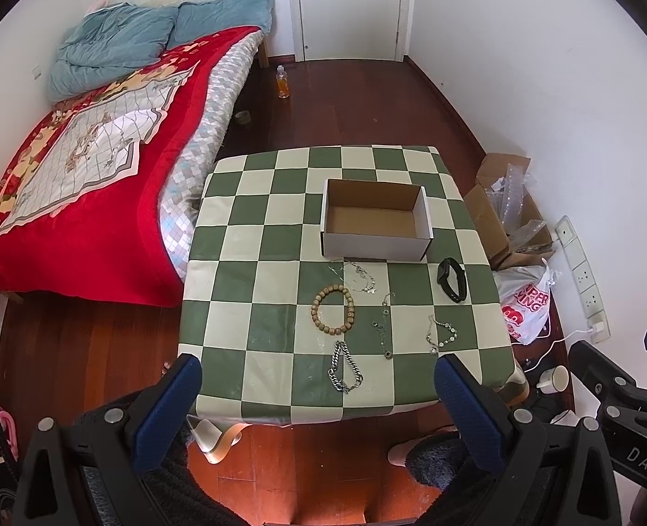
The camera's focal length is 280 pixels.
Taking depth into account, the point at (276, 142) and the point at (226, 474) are 145 cm apart.
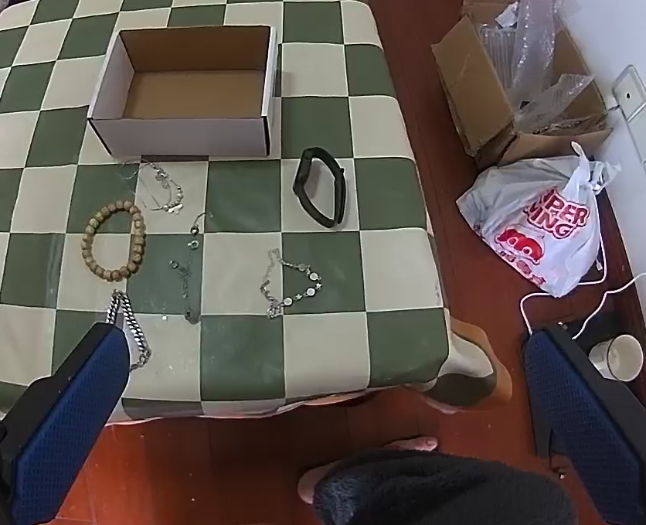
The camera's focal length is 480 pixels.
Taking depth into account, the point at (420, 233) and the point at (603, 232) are 67 cm apart.
